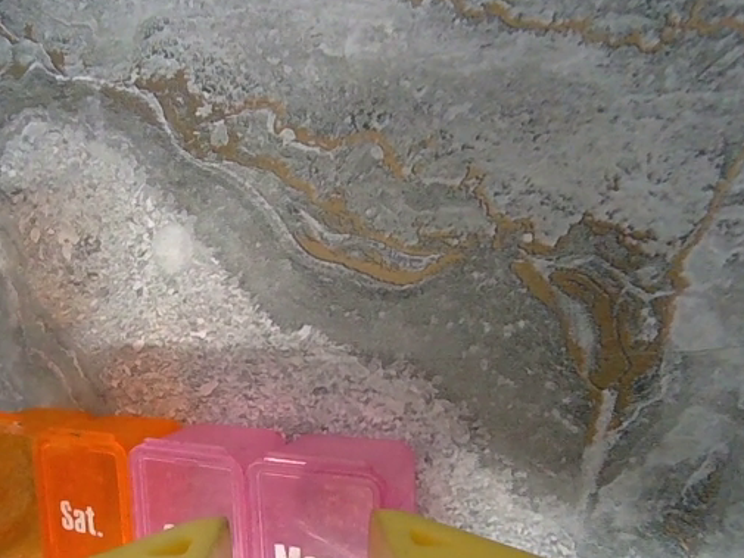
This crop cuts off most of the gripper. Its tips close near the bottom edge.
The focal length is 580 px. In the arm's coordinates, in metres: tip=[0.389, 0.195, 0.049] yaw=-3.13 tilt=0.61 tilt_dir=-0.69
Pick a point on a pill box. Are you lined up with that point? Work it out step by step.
Pill box: at (321, 514)
Where the gripper would land if lowered vertically: (323, 520)
Offset right in the image: about -0.001 m
Offset up in the image: about 0.001 m
Image right, in the arm's axes = (cos(yaw), sin(yaw)) = (cos(-3.13), sin(-3.13)) = (-1.000, -0.012)
Image up, in the arm's axes = (-sin(yaw), cos(yaw)) = (0.012, -1.000)
Move = offset right * image right + offset up * image up = -0.001 * (-1.000, -0.012) + 0.001 * (0.012, -1.000) = (0.001, -0.001) m
New position = tip + move = (0.389, 0.195) + (0.001, -0.001) = (0.390, 0.194) m
Length of the move = sqrt(0.001^2 + (-0.001)^2) = 0.001 m
Lined up (within 0.02 m)? 0.001 < 0.02, so yes
